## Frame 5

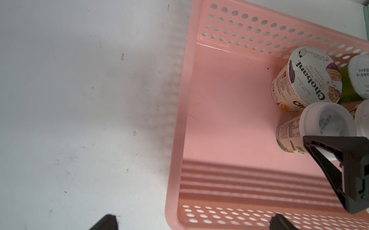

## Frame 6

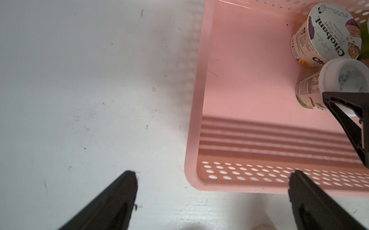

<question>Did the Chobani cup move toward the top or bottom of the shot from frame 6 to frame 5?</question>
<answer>Bottom.</answer>
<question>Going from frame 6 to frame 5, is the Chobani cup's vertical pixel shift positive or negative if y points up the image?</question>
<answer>Negative.</answer>
